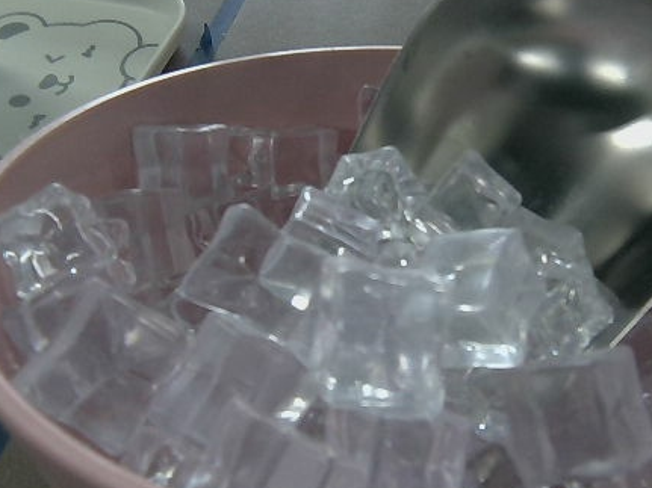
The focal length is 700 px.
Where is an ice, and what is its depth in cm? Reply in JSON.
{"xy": [375, 358], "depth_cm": 12.7}
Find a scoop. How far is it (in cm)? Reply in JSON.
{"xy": [610, 59], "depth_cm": 17.9}
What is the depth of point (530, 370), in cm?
13.1
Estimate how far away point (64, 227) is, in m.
0.154
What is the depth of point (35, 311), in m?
0.135
